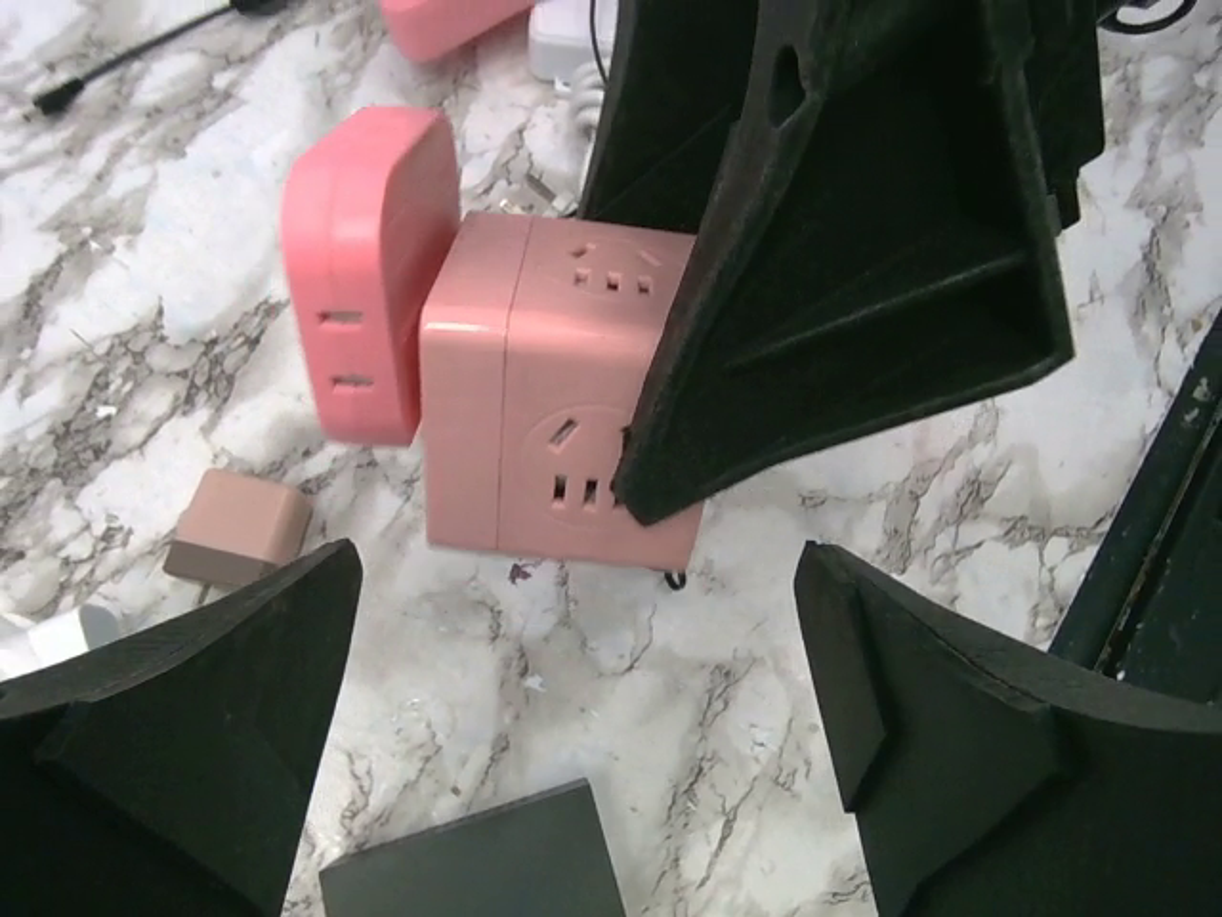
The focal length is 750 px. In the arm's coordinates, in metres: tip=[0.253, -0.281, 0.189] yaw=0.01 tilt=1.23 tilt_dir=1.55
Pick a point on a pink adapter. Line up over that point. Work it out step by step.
Pink adapter: at (503, 333)
Spot straight below the gripper: (568, 657)
Gap right in the image ≈ -0.016 m
Gap up in the image ≈ 0.035 m
Image right, in the arm's axes = (cos(yaw), sin(yaw)) = (cos(0.01), sin(0.01)) = (1.000, 0.010)
Image up, in the arm's axes = (-sin(yaw), cos(yaw)) = (-0.010, 1.000)
Move = gap right × image right + gap up × image up = -0.016 × (1.000, 0.010) + 0.035 × (-0.010, 1.000) = (-0.016, 0.035) m
Target = tip + move = (0.253, -0.281) + (-0.016, 0.035) = (0.237, -0.246) m
Length of the move = √((-0.016)² + 0.035²) = 0.038 m
Already lined up (within 0.02 m)? 0.038 ≥ 0.02, so no
